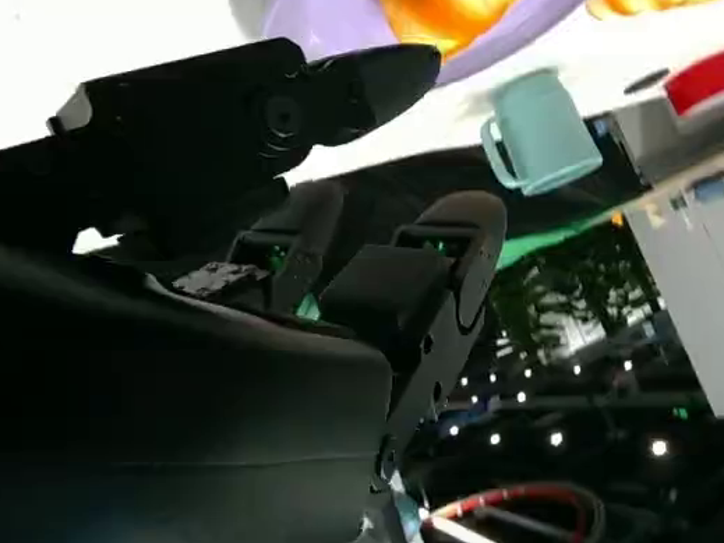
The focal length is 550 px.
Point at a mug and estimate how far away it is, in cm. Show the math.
Pixel: (551, 150)
Edge pixels: (488, 158), (578, 113)
Size in pixels = √((578 - 488)² + (158 - 113)²) = 101 px
Physical size ≈ 9.0 cm
Depth = focal length × physical size / size in pixels = 550 × 9.0 / 101 = 49.0 cm
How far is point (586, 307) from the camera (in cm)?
421.3
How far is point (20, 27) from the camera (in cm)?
21.5
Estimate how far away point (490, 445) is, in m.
5.202
